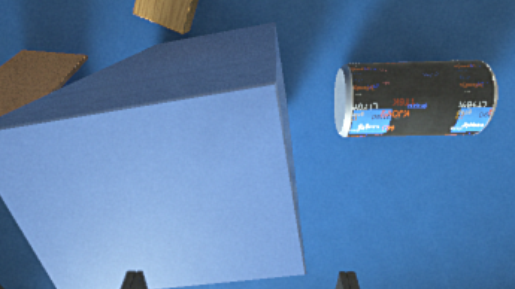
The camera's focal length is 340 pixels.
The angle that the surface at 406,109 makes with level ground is 3 degrees.
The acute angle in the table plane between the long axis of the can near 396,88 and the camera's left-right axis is 2 degrees.
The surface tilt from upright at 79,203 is 90 degrees.
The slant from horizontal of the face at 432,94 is 24 degrees.
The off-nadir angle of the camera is 24 degrees.
